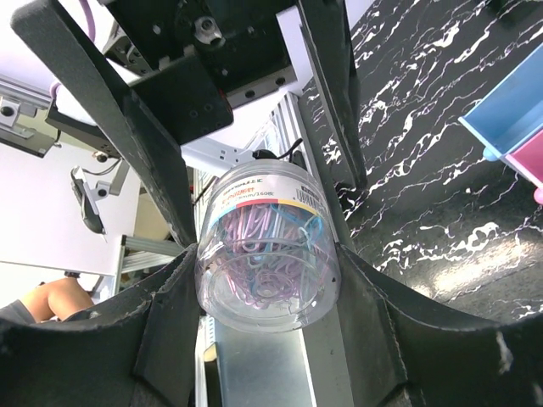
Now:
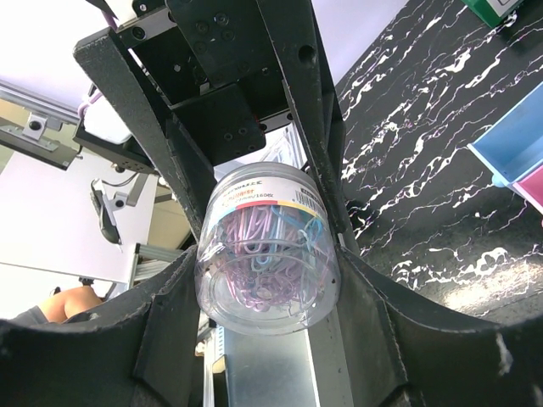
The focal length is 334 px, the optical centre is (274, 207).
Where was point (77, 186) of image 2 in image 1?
[57, 176]
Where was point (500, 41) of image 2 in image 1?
[489, 14]
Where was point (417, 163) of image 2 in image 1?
[407, 141]
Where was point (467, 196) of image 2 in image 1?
[457, 172]
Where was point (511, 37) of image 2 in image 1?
[500, 9]
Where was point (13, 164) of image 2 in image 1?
out of view
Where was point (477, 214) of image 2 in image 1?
[468, 190]
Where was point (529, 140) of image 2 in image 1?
[519, 112]
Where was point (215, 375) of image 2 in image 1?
[206, 363]
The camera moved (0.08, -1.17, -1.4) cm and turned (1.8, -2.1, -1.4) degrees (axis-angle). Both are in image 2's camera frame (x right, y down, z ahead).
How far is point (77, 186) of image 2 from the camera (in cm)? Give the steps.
Match in image 1: (57, 176)
Lens distortion: small
Corrected for the turn = (57, 176) rotated by (-1.8, 2.1, 1.4) degrees = (75, 182)
Shift in y = 182 − 186 = -4 px, too small to triangulate
Estimated depth ≈ 197.6 cm
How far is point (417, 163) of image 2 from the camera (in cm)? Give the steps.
Match in image 1: (407, 141)
Lens distortion: small
Corrected for the turn = (407, 141) rotated by (-1.8, 2.1, 1.4) degrees = (422, 154)
Shift in y = 154 − 163 = -9 px, too small to triangulate
Estimated depth ≈ 53.1 cm
